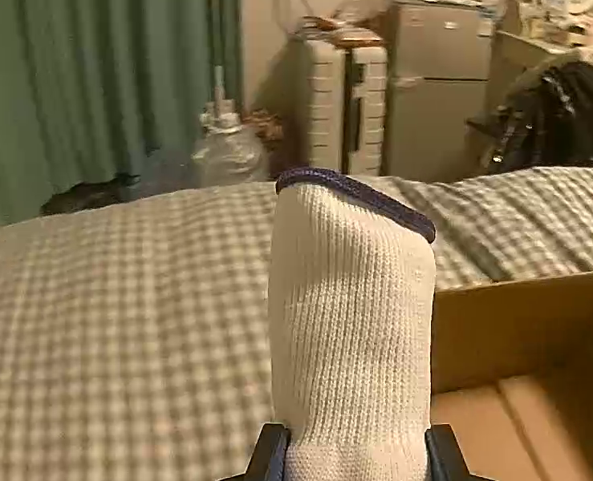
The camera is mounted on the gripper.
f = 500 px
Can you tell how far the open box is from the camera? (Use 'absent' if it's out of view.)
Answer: 13.2 inches
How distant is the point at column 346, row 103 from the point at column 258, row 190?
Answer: 48.1 inches
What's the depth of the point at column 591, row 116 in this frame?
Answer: 42.3 inches
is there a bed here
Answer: yes
